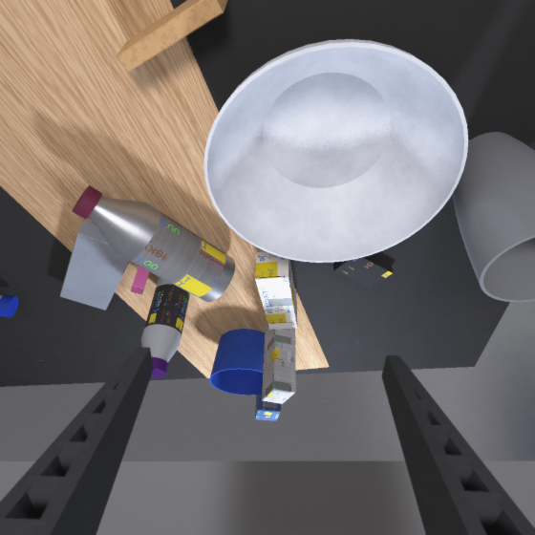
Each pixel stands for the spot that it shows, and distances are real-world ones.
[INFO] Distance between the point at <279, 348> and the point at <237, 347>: 8.6 centimeters
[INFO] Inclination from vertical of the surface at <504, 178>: 5°
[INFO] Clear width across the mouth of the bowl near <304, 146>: 18.9 centimeters
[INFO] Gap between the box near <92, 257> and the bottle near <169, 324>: 4.5 centimeters
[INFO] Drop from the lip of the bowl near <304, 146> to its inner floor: 6.1 centimeters
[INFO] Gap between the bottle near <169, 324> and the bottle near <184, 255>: 3.7 centimeters
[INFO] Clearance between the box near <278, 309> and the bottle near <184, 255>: 2.4 centimeters
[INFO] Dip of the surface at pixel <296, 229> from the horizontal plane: 57°
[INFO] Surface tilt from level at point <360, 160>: 0°
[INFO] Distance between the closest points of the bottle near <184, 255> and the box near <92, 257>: 1.7 centimeters
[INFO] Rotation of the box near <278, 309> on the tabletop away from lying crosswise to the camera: 81°
